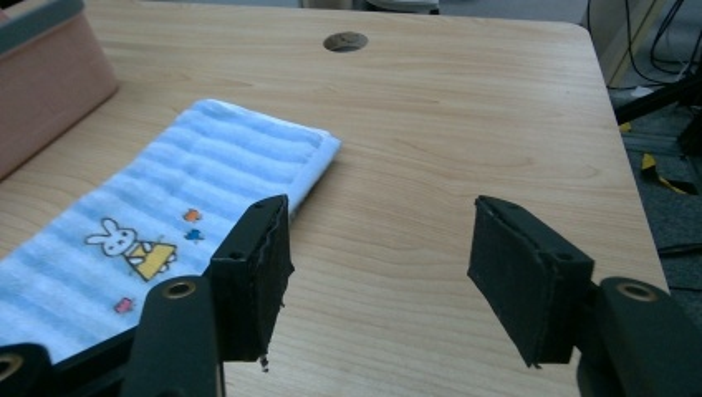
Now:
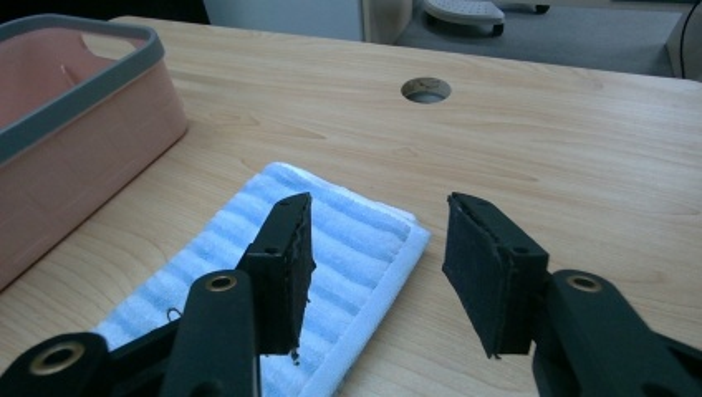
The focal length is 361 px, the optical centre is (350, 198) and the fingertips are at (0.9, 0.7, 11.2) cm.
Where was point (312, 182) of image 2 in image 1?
[236, 112]
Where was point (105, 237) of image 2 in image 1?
[38, 182]
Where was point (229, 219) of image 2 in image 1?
[159, 147]
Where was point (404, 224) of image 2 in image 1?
[318, 134]
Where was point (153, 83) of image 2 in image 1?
[75, 35]
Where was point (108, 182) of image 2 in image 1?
[36, 132]
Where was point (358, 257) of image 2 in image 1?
[277, 164]
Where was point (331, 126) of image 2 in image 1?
[258, 76]
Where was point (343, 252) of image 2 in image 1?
[264, 162]
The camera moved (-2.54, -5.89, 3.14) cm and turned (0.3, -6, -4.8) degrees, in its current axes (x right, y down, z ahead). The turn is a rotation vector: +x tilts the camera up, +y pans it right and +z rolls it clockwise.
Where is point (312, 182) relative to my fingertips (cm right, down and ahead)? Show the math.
Match in image 1: (236, 112)
Lens distortion: small
Corrected for the turn = (236, 112) rotated by (-0.3, 6, 4.8) degrees = (284, 109)
Parallax in y = 109 - 182 = -73 px
Pixels from centre = 109 - 198 = -89 px
Depth = (focal length · move down - pixels from centre · move ahead) / parallax = (361 · (-5.89) - (-89) · 3.14) / (-73) = (-2126.29 - (-279.46)) / (-73) = -1846.83 / (-73) = 25.3 cm
Right of the camera = (x - centre x) · depth / focal length = (312 - 350) · 25.3 / 361 = -2.7 cm
Down from the camera = (y - centre y) · depth / focal length = (182 - 198) · 25.3 / 361 = -1.1 cm
Offset = (right, down, depth) - fingertips = (-2.7, -1.1, 25.3) - (0.9, 0.7, 11.2) = (-3.6, -1.8, 14.1) cm
Between the fingers? no
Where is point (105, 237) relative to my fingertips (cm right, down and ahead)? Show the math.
Match in image 1: (38, 182)
Lens distortion: small
Corrected for the turn = (38, 182) rotated by (-0.3, 6, 4.8) degrees = (101, 163)
Parallax in y = 163 - 237 = -74 px
Pixels from centre = 163 - 198 = -35 px
Depth = (focal length · move down - pixels from centre · move ahead) / parallax = (361 · (-5.89) - (-35) · 3.14) / (-74) = (-2126.29 - (-109.9)) / (-74) = -2016.39 / (-74) = 27.2 cm
Right of the camera ≈ -18.6 cm
Down from the camera ≈ 3.0 cm
Offset = (right, down, depth) - fingertips = (-18.6, 3.0, 27.2) - (0.9, 0.7, 11.2) = (-19.5, 2.3, 16.0) cm
Between the fingers? no
